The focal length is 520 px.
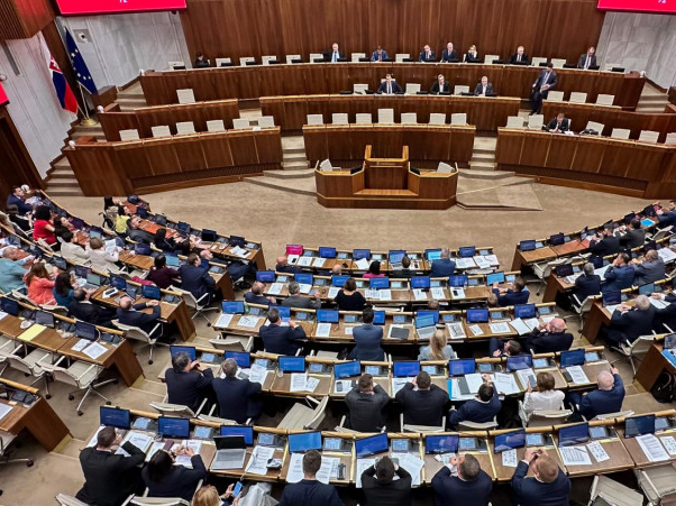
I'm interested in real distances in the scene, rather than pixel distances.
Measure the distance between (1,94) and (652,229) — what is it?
15521mm

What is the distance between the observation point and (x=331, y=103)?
15.9 m

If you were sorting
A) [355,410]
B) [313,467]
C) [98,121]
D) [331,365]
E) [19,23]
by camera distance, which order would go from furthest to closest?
[98,121] → [19,23] → [331,365] → [355,410] → [313,467]

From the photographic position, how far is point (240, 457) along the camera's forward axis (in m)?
5.63

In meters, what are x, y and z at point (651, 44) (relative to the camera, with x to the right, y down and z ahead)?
(10.21, -6.75, 16.20)

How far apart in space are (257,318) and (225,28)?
536 inches

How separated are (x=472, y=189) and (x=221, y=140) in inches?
280

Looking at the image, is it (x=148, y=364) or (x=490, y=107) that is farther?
(x=490, y=107)

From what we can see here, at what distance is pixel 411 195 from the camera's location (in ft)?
44.7

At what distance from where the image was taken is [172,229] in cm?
1145

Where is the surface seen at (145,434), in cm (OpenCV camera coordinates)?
(-215, 207, 600)

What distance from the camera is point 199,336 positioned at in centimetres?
942

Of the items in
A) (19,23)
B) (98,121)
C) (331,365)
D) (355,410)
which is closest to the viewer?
(355,410)

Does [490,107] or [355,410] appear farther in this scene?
[490,107]

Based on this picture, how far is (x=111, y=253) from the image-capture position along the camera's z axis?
10.4 m

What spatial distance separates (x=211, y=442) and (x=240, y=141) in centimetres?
1064

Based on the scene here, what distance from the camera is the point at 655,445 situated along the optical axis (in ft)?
17.2

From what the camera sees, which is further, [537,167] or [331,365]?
[537,167]

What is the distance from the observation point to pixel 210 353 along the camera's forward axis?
7.51 metres

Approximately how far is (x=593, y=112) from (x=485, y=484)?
498 inches

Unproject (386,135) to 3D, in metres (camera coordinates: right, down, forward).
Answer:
(1.46, -3.34, 14.86)

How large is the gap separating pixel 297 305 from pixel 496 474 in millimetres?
4390

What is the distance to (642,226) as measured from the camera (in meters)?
10.3
